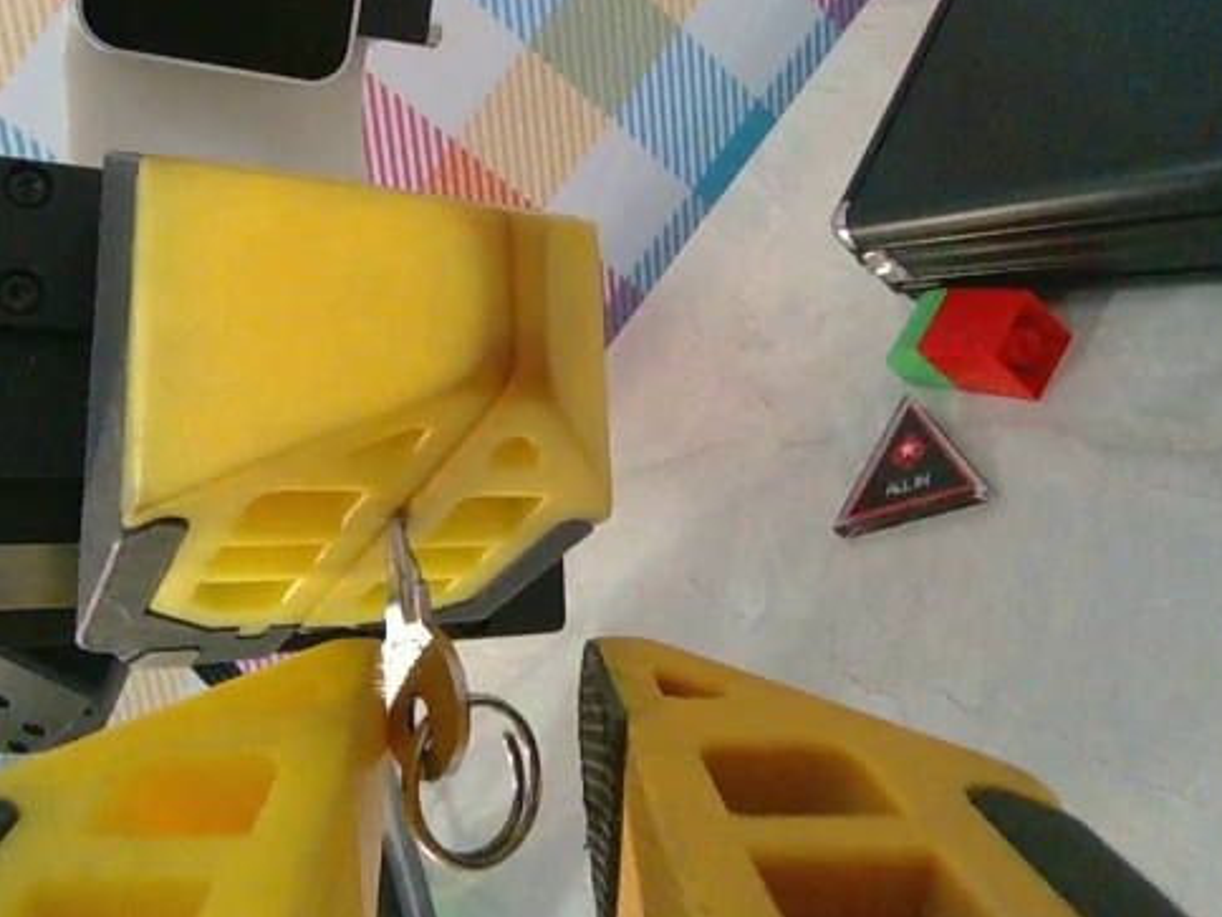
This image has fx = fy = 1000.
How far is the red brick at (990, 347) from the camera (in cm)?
41.4
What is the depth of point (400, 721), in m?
0.085
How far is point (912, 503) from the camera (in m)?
0.396
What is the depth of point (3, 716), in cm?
24.3
